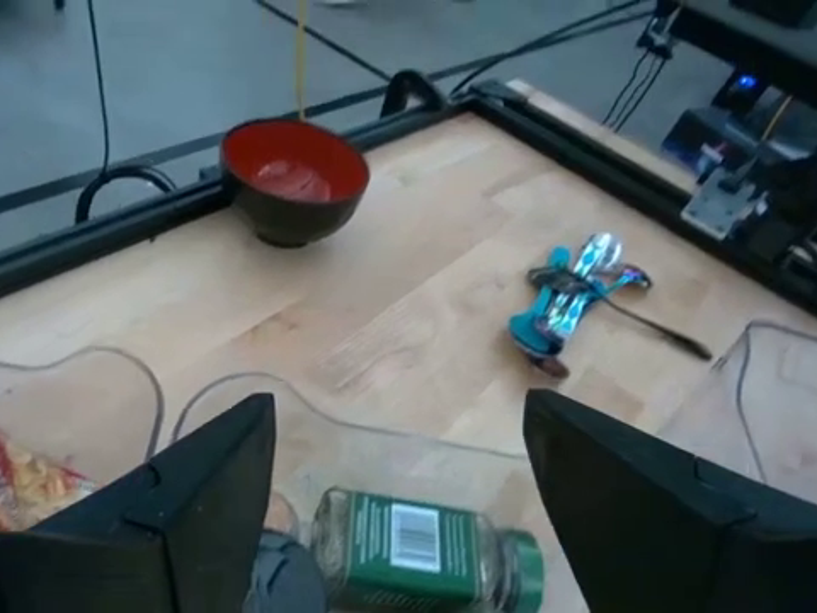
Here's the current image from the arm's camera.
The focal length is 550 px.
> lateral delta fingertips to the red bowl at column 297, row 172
Should be 2.0 inches left.
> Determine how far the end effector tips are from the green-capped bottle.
The gap is 6.8 inches.
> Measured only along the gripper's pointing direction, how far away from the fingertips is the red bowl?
It's 14.4 inches.
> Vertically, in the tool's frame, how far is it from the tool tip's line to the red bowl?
A correction of 0.3 inches up.
